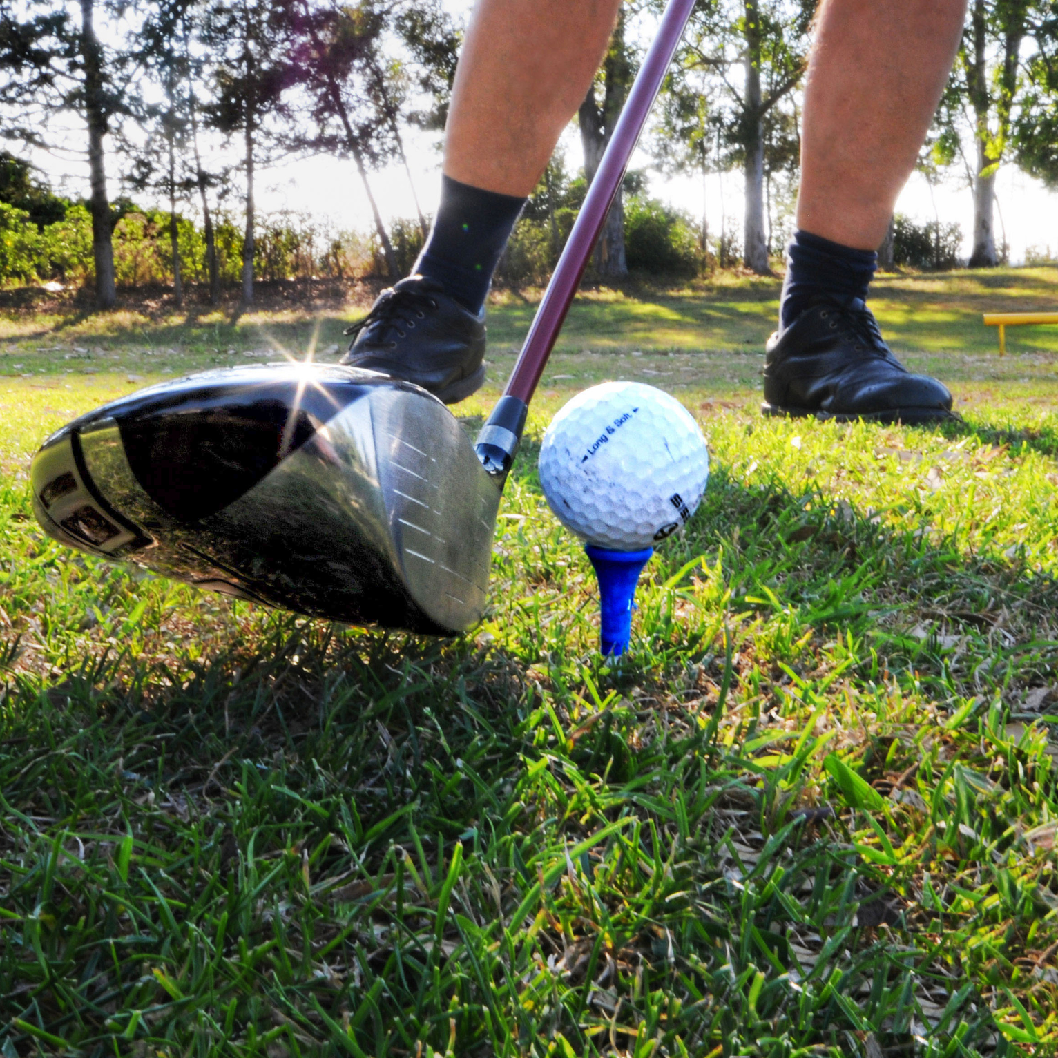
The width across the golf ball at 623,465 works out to 4.4 cm.
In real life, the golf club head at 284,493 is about 10.5 cm long.
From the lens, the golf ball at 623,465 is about 32.9 cm away.
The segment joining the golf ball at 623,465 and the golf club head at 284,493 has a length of 8.9 cm.
